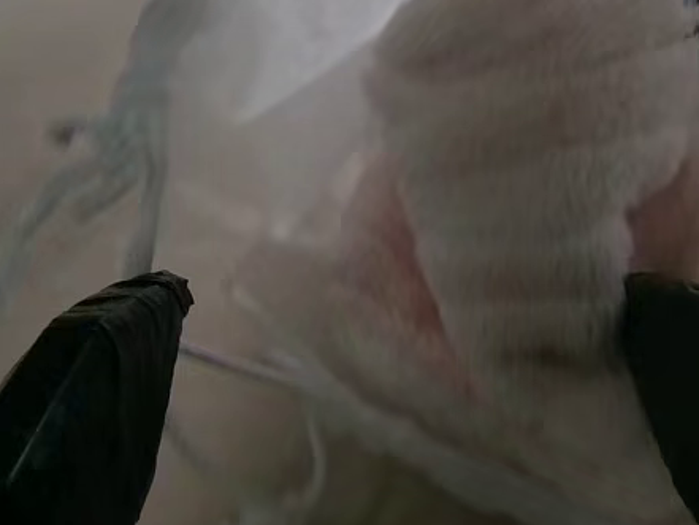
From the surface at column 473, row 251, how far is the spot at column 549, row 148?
About 18 mm
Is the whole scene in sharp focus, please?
No, much of the scene is blurry.
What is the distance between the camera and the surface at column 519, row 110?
About 86 mm
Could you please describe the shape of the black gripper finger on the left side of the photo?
Tapered, with a blunt tip
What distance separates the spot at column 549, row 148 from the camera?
About 85 mm
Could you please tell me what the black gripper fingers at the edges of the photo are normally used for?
They are normally used for grasping and holding objects.
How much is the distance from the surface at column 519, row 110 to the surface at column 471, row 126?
About 7 mm
